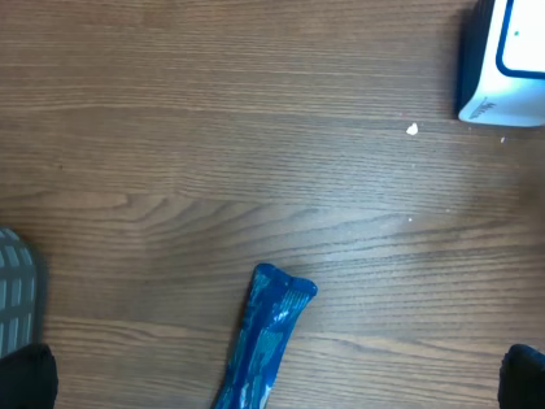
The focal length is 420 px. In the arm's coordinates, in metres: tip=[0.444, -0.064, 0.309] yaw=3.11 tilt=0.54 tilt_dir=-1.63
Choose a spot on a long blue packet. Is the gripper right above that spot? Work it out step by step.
Long blue packet: pixel (283, 294)
Where the gripper would land: (266, 284)
Error right in the image ≈ 0.015 m
Error up in the image ≈ -0.008 m
Image right, in the arm's axes = (cos(yaw), sin(yaw)) = (cos(3.11), sin(3.11)) = (-1.000, 0.032)
Image up, in the arm's axes = (-sin(yaw), cos(yaw)) = (-0.032, -1.000)
Move = error right × image right + error up × image up = 0.015 × (-1.000, 0.032) + (-0.008) × (-0.032, -1.000) = (-0.015, 0.008) m
Target = tip + move = (0.444, -0.064) + (-0.015, 0.008) = (0.429, -0.056) m
Length of the move = √((-0.015)² + 0.008²) = 0.017 m
Lined up (within 0.02 m)? 0.017 < 0.02, so yes
